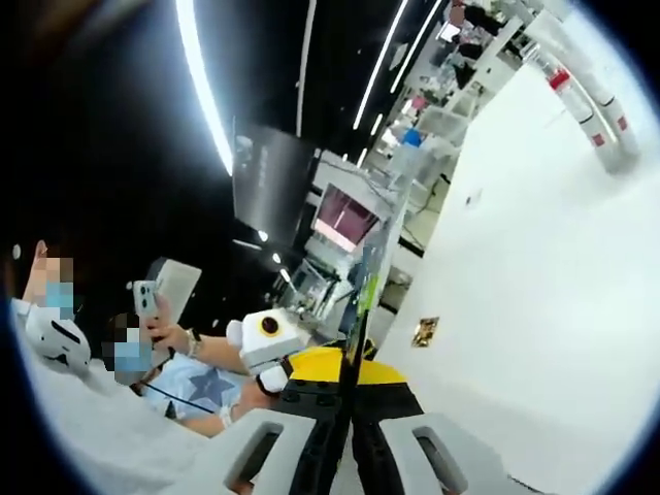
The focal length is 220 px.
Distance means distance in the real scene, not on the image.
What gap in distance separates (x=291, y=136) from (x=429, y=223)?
2.64 metres

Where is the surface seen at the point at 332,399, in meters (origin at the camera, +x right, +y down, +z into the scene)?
(-0.004, 0.051, 0.067)

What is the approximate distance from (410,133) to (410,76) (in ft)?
10.84

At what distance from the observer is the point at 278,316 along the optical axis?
0.25 metres

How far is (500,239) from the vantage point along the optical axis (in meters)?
0.30

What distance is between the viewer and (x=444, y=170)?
90.43 inches

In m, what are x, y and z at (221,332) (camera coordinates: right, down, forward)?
(-2.750, 1.651, 4.110)

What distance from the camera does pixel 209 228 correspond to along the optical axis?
255.5 centimetres

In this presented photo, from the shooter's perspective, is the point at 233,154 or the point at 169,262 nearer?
the point at 233,154

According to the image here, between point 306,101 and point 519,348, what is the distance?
385.9cm

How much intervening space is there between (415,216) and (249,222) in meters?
3.20

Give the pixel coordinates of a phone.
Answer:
[144, 301]

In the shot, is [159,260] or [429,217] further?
[429,217]

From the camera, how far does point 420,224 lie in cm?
318.1

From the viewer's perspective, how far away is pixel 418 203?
3266 millimetres

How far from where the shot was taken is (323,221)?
910 millimetres

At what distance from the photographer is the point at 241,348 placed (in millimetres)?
225

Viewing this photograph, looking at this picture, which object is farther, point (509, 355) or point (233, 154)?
point (233, 154)
